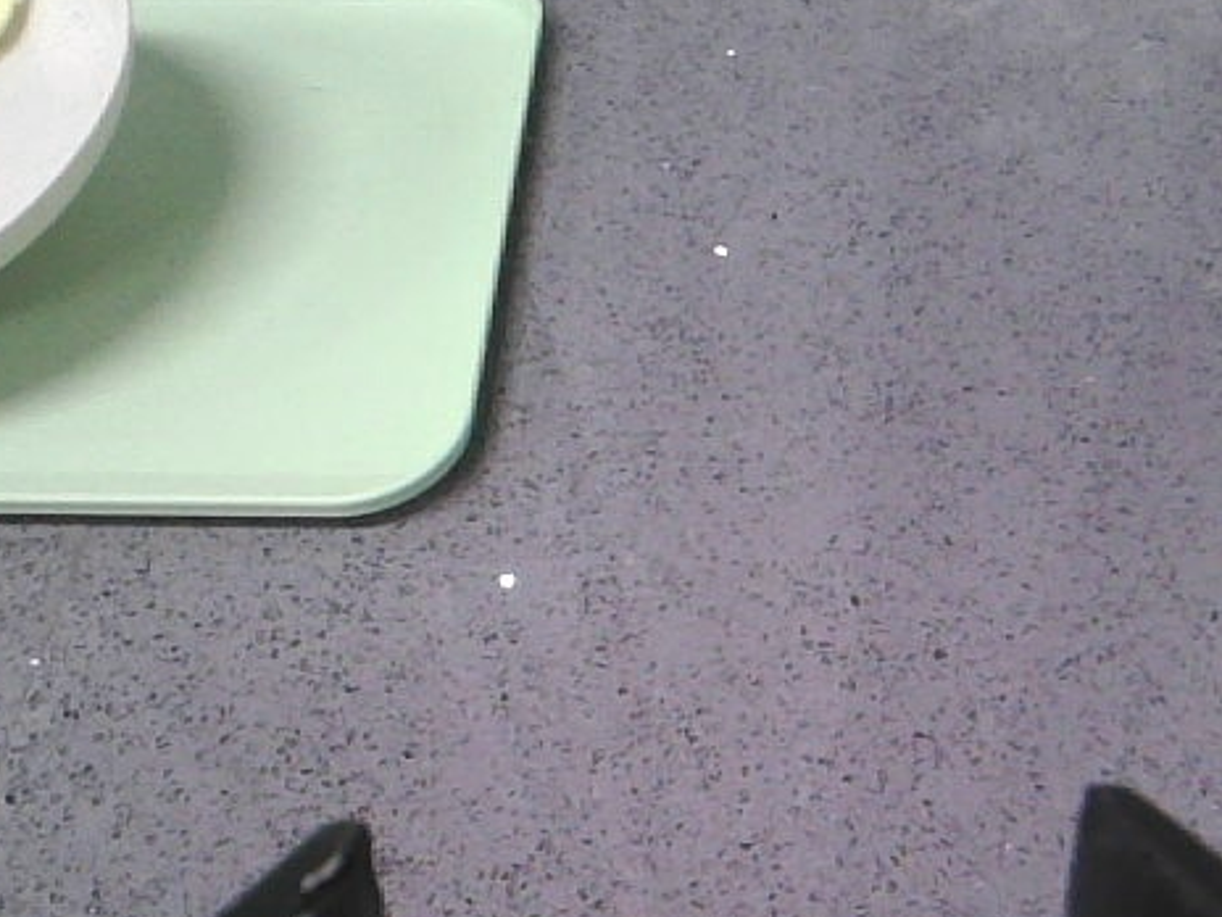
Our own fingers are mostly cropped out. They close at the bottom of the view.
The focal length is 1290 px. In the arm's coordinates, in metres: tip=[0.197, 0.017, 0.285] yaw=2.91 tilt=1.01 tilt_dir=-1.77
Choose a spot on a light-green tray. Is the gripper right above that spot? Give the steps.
Light-green tray: at (243, 333)
Going straight down, the gripper lands: below the image
Gap right in the image ~ -0.161 m
Gap up in the image ~ 0.255 m
Image right, in the arm's axes = (cos(yaw), sin(yaw)) = (cos(2.91), sin(2.91)) = (-0.973, 0.230)
Image up, in the arm's axes = (-sin(yaw), cos(yaw)) = (-0.230, -0.973)
Move = gap right * image right + gap up * image up = -0.161 * (-0.973, 0.230) + 0.255 * (-0.230, -0.973) = (0.098, -0.285) m
New position = tip + move = (0.197, 0.017) + (0.098, -0.285) = (0.295, -0.268) m
Distance to move = sqrt(0.098**2 + (-0.285)**2) = 0.301 m
Lined up (within 0.02 m)? 0.301 >= 0.02, so no
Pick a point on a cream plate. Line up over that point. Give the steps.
Cream plate: at (27, 114)
Going straight down, the gripper lands: below the image
Gap right in the image ~ -0.218 m
Gap up in the image ~ 0.301 m
Image right, in the arm's axes = (cos(yaw), sin(yaw)) = (cos(2.91), sin(2.91)) = (-0.973, 0.230)
Image up, in the arm's axes = (-sin(yaw), cos(yaw)) = (-0.230, -0.973)
Move = gap right * image right + gap up * image up = -0.218 * (-0.973, 0.230) + 0.301 * (-0.230, -0.973) = (0.143, -0.343) m
New position = tip + move = (0.197, 0.017) + (0.143, -0.343) = (0.340, -0.326) m
Distance to move = sqrt(0.143**2 + (-0.343)**2) = 0.372 m
Lined up already (within 0.02 m)? 0.372 >= 0.02, so no
